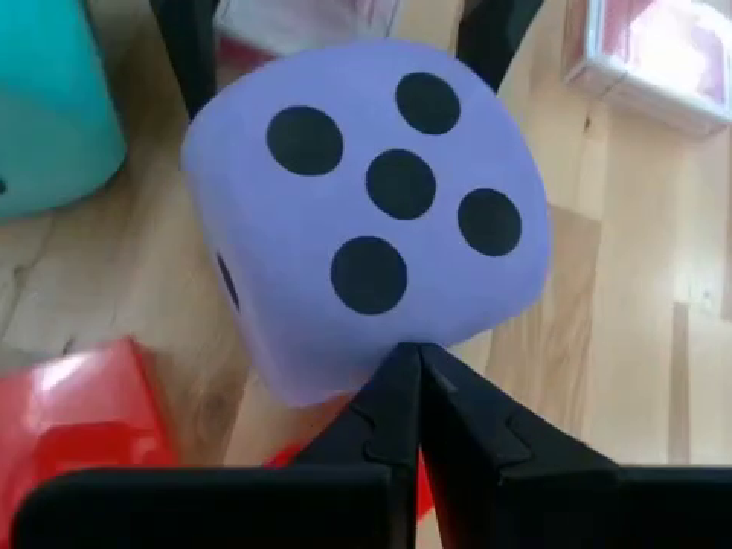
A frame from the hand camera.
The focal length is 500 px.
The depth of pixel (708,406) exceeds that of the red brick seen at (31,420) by 9 centimeters.
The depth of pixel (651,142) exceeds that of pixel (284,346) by 14 centimeters.
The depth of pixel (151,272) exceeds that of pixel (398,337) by 6 centimeters.
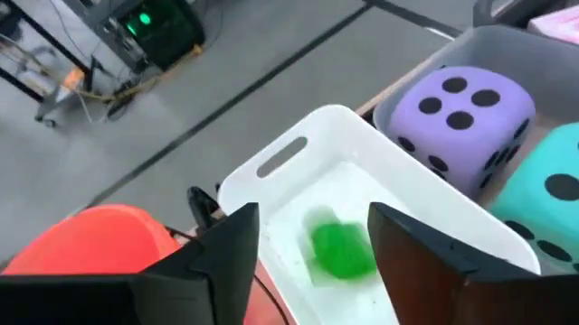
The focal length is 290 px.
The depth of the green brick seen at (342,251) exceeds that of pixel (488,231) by 7 centimeters.
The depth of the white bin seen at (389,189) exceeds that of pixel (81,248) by 6 centimeters.
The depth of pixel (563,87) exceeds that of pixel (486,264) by 17 centimeters.
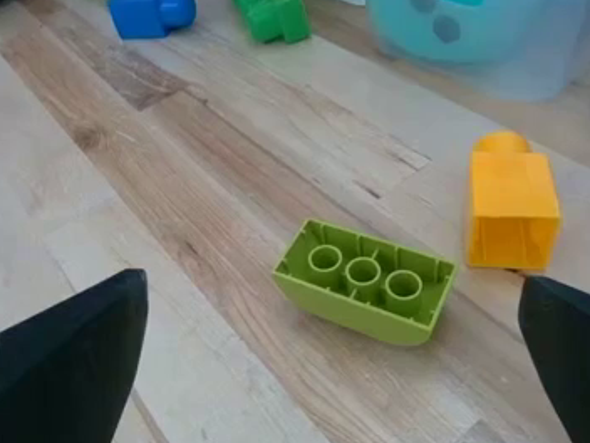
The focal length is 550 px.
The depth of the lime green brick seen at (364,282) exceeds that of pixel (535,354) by 10 centimeters.
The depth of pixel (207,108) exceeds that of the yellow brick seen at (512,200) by 13 centimeters.
